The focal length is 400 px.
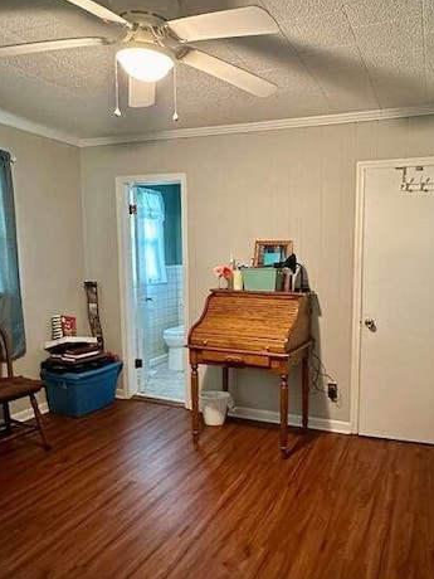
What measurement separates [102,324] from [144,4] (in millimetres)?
3013

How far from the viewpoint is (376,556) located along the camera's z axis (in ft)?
5.68

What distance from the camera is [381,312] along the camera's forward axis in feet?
9.33

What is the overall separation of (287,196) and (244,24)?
183 cm

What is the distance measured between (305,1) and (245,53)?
0.53 meters

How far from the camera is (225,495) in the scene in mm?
2318

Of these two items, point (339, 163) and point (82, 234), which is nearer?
point (339, 163)

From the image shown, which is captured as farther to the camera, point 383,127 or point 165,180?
point 165,180

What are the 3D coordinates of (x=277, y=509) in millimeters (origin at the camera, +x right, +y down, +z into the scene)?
(347, 1214, 2146)

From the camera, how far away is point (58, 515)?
2.26 m

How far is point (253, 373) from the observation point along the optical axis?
3.40 metres

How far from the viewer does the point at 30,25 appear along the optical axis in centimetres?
200

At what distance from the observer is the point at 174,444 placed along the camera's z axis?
9.92 feet

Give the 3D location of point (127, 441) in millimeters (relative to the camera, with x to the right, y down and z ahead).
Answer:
(-639, 1154, 3139)

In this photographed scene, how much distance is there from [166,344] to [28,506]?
254cm

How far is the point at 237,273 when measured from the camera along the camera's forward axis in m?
3.24

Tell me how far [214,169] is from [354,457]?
2.53m

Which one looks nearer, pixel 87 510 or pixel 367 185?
pixel 87 510

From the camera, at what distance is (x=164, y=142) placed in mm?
3686

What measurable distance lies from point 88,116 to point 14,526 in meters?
2.76

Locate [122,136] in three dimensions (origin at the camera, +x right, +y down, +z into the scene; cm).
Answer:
(-80, -136, 383)

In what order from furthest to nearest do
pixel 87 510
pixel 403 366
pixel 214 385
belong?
1. pixel 214 385
2. pixel 403 366
3. pixel 87 510

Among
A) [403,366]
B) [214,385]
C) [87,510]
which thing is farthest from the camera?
[214,385]
